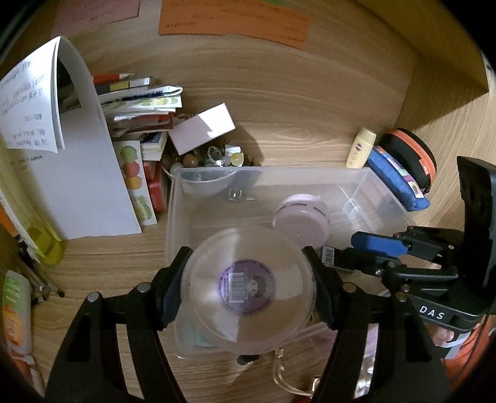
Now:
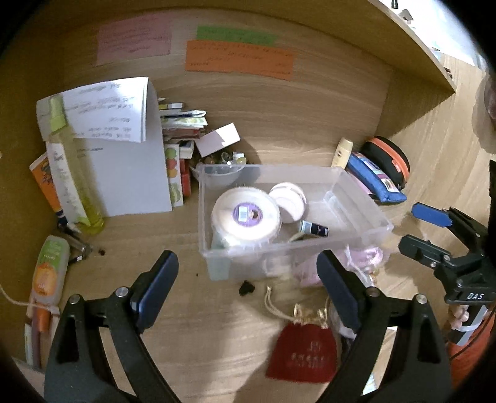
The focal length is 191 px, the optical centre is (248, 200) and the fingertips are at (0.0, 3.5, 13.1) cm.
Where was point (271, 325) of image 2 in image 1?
[281, 397]
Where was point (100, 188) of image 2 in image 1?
[51, 206]
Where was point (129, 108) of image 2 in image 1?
[39, 96]
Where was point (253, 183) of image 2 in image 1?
[252, 186]
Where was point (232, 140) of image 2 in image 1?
[222, 128]
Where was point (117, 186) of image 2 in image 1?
[68, 203]
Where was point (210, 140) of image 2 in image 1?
[191, 129]
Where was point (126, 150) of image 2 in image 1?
[68, 155]
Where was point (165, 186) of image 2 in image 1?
[127, 202]
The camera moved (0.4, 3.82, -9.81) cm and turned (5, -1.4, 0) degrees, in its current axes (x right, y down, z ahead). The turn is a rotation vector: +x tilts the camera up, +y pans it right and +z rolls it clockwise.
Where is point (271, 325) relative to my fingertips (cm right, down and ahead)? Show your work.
Match in image 1: (281, 397)
Lens distortion: too large to triangulate
Depth by eye: about 17.8 cm
Right of the camera: about 2.5 cm
Down from the camera: about 13.7 cm
From the fingertips = (right, down, depth) - fingertips = (2.5, 13.7, 17.8) - (0.0, 3.5, 13.1) = (2.5, 10.2, 4.7) cm
Would closing now pinch that exact spot? no
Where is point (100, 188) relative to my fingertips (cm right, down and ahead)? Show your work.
Match in image 1: (51, 206)
Lens distortion: too large to triangulate
Depth by eye: about 23.4 cm
Right of the camera: about -23.1 cm
Down from the camera: about -1.9 cm
From the fingertips = (right, down, depth) - fingertips = (-23.1, -1.9, 23.4) - (0.0, 3.5, 13.1) = (-23.1, -5.4, 10.3) cm
Would closing now pinch that exact spot? no
